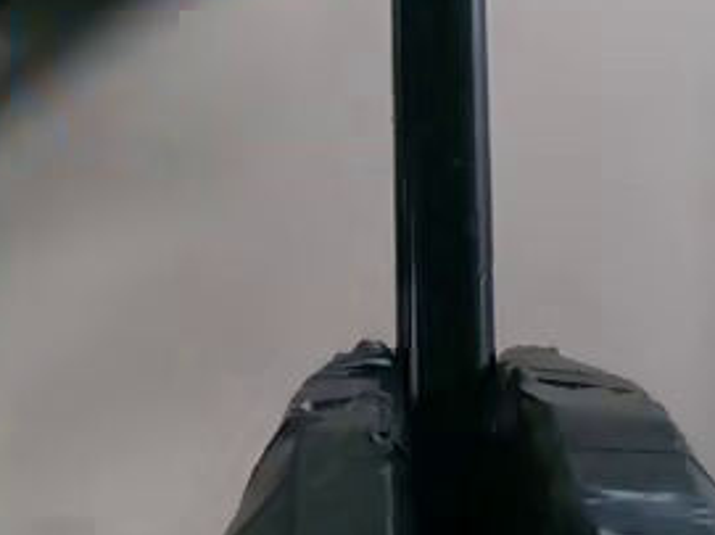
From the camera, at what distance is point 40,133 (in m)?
0.236

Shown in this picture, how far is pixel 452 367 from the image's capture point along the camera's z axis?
0.090 meters

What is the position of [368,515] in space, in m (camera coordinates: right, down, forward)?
(0.001, 0.016, 0.065)

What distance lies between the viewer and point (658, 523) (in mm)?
64

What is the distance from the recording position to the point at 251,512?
0.071 metres

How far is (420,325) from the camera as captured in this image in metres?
0.092

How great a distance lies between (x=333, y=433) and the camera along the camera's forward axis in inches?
3.01

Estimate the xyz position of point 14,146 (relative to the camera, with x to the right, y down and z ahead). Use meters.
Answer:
(-0.078, -0.027, 0.235)

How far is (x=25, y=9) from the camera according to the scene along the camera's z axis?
0.850 feet

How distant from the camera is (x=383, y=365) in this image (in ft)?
0.302

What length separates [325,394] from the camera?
3.37 inches

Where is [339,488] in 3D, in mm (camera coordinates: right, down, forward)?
(-1, 15, 68)
